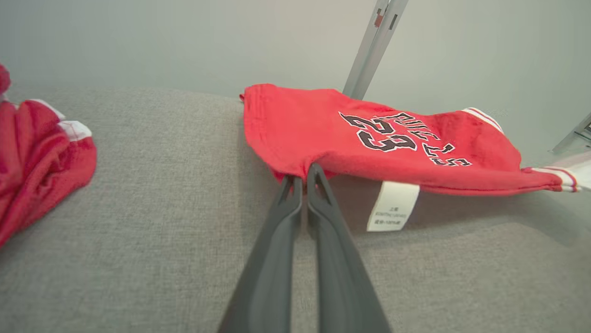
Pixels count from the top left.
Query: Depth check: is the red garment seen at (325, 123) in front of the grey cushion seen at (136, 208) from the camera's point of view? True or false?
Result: false
